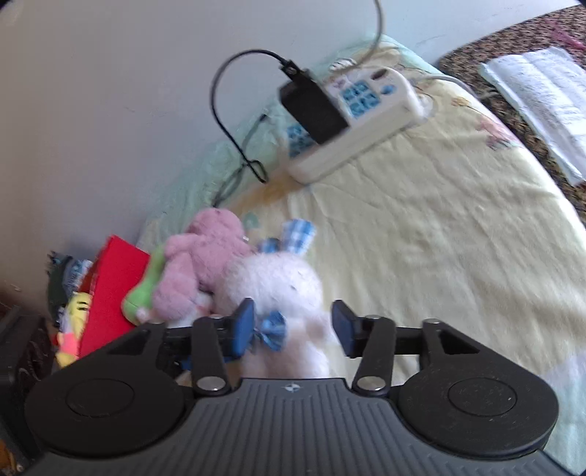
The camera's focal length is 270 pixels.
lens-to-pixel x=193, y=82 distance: 0.483 metres
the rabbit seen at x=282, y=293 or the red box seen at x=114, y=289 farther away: the red box
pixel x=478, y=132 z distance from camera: 0.187 metres
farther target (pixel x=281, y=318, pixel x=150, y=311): pixel x=150, y=311
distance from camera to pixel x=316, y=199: 0.286 metres
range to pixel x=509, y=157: 0.159 metres
